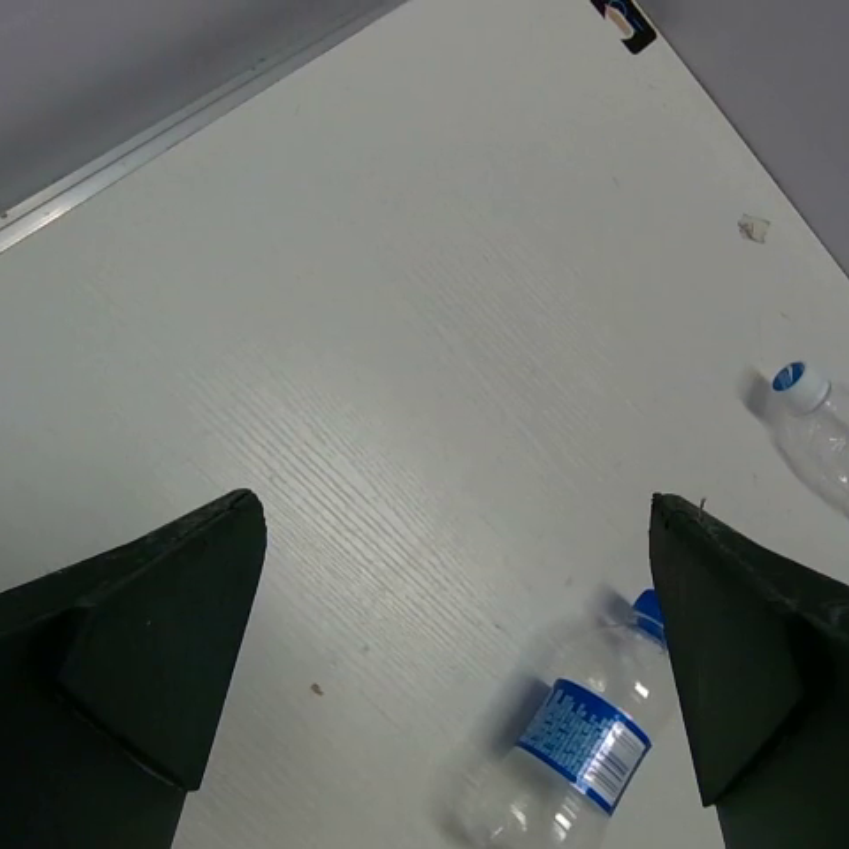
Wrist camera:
Is the blue cap @ (x=642, y=609) inside the sphere of radius 500 mm centered on the gripper fingertips? Yes or no?

yes

In camera-relative terms, what left/right, up/down and forward/back movement carries the bottle @ (x=552, y=795) to the position of the blue cap @ (x=642, y=609)?

60 mm right, 74 mm up and 68 mm forward

